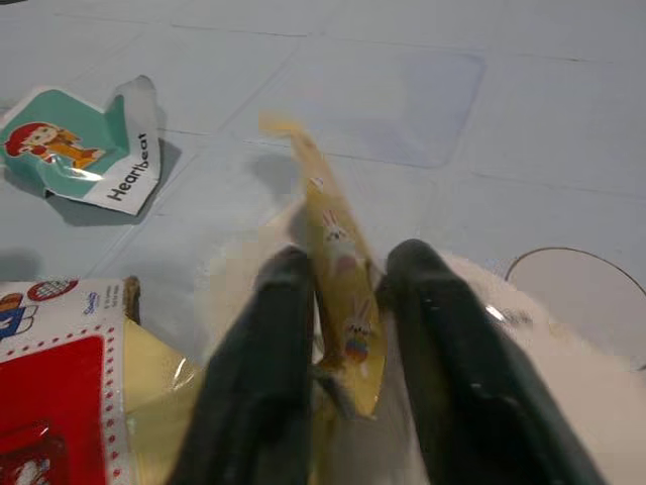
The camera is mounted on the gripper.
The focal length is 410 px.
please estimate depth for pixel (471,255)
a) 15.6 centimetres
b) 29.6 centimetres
a
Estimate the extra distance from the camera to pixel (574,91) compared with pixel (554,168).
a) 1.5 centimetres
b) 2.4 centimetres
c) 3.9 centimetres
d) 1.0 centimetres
c
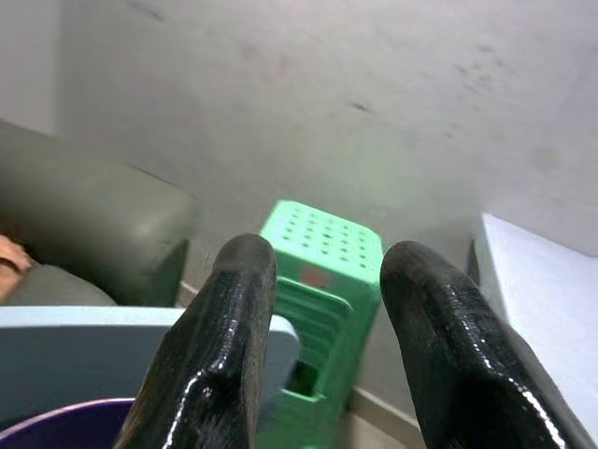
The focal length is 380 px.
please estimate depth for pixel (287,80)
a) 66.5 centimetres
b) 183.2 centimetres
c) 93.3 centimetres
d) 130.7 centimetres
c
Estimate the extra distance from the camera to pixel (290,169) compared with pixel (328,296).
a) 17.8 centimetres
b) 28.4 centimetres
b
